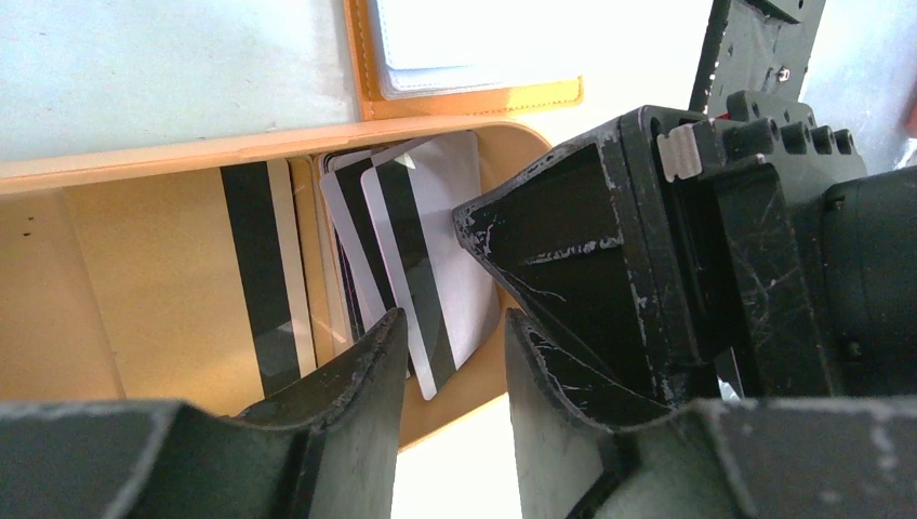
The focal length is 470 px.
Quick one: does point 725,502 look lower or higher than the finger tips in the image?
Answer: Lower
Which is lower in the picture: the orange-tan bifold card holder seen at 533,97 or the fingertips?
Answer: The fingertips
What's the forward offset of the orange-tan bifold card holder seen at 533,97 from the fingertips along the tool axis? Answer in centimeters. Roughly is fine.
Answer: 9 centimeters
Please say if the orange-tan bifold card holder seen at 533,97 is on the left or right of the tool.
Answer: Right
